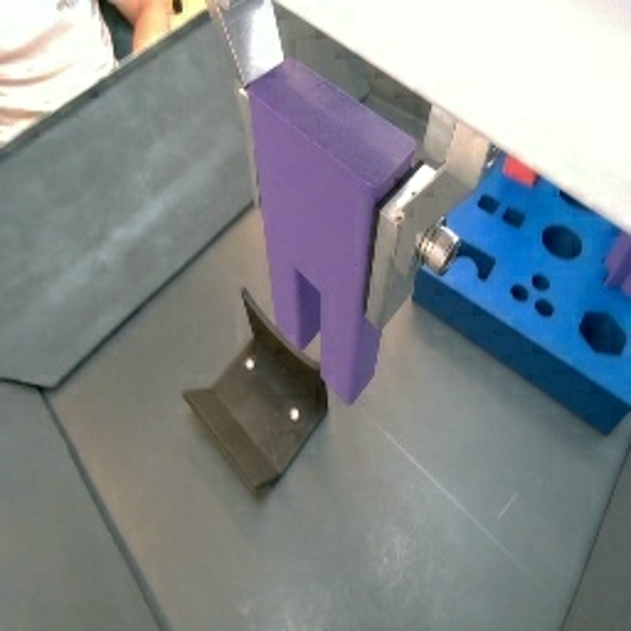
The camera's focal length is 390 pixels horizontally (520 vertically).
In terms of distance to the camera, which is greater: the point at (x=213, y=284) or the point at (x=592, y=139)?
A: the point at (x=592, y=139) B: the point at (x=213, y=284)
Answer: B: the point at (x=213, y=284)
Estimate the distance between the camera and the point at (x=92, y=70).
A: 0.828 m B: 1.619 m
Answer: A: 0.828 m
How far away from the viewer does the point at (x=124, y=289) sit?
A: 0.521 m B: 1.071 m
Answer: A: 0.521 m
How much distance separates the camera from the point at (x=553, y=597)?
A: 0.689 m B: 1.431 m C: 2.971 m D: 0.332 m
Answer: D: 0.332 m
